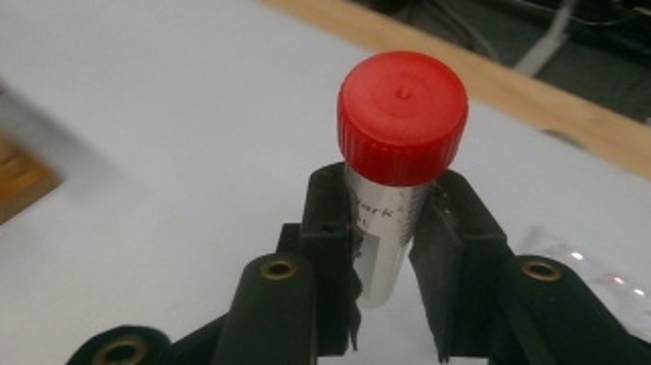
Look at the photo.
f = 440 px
How wide is the red cap from the gripper's point of view? Report lengths in centimeters. Roughly is fine. Just the number. 2
What's the range from the camera to the red cap? Report lengths in centimeters. Roughly is fine. Just the number. 7
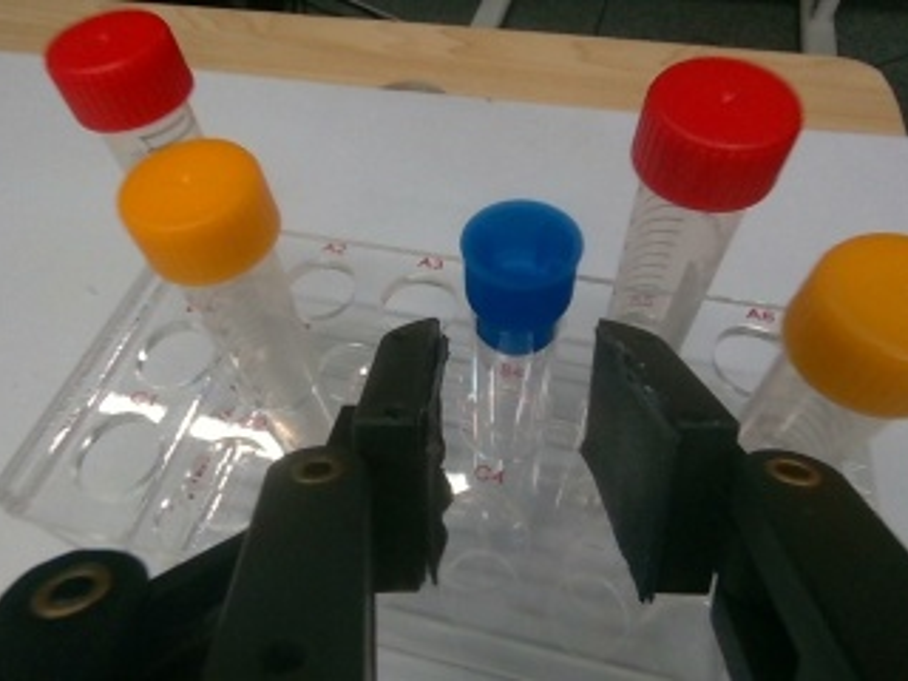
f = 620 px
What's the range from the camera to the orange-capped tube at (200,217)? Report lengths in centimeters. Roughly is fine. Just the number. 8
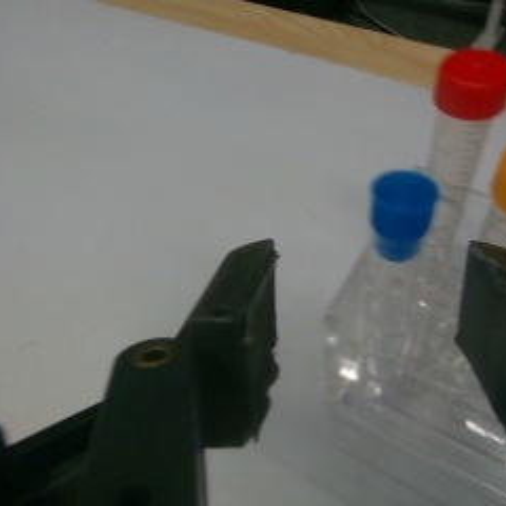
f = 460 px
What's the range from the camera to the blue cap at (403,188)? Report lengths in centimeters. Roughly is fine. Just the number. 11
